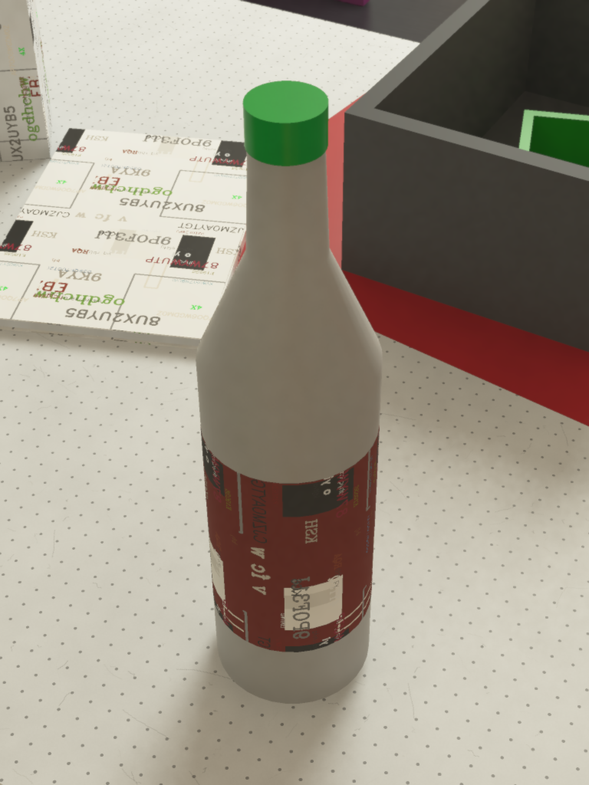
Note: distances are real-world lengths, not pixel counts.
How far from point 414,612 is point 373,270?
284 millimetres

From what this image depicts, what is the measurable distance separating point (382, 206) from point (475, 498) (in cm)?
21.5

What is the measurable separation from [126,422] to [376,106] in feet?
0.824

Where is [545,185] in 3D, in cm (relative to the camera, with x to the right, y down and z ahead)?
(14.7, -12.1, 76.7)

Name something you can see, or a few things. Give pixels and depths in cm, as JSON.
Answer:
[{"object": "book", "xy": [126, 239], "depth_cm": 90.3}]

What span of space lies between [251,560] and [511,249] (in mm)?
328

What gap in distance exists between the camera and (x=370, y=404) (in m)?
0.525

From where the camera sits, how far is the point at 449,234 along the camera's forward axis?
82.5cm

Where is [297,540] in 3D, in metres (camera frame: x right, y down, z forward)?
(0.001, 0.062, 0.551)

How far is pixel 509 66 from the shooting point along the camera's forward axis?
39.93 inches

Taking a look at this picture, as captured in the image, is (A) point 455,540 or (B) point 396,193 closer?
(A) point 455,540

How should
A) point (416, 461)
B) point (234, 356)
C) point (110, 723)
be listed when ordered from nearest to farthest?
point (234, 356) < point (110, 723) < point (416, 461)

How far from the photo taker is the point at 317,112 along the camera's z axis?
1.479ft

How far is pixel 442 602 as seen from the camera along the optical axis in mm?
673

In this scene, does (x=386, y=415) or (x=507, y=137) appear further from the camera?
(x=507, y=137)

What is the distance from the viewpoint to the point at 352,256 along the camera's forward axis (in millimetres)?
878

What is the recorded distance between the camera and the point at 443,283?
2.791ft

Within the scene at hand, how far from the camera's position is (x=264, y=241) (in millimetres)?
480
